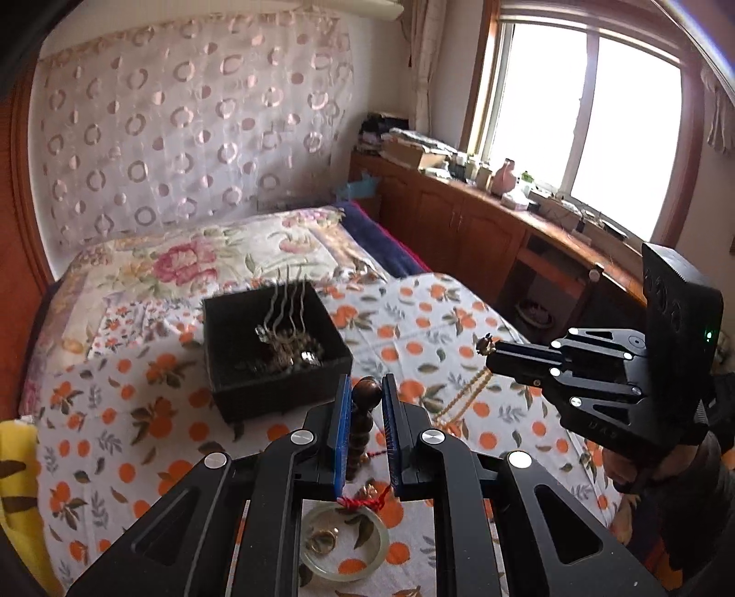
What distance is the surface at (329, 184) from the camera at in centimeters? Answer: about 203.5 cm
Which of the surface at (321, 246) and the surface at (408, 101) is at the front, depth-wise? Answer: the surface at (321, 246)
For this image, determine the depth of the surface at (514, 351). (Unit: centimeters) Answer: about 17.5 cm
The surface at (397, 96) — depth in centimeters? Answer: about 179.7 cm
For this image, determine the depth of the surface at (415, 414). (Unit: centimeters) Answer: about 9.1 cm
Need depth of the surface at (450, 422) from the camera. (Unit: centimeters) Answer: about 26.6 cm
